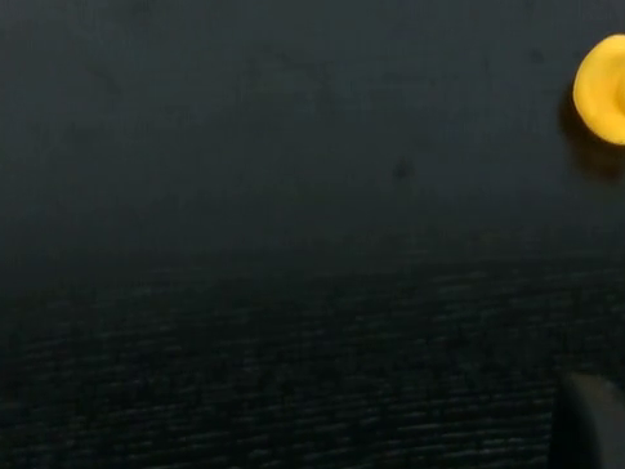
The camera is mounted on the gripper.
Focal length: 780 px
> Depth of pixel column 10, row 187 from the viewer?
0.392 meters
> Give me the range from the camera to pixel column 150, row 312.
0.373 meters
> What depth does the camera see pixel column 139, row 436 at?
0.353 meters
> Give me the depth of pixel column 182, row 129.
0.407 meters
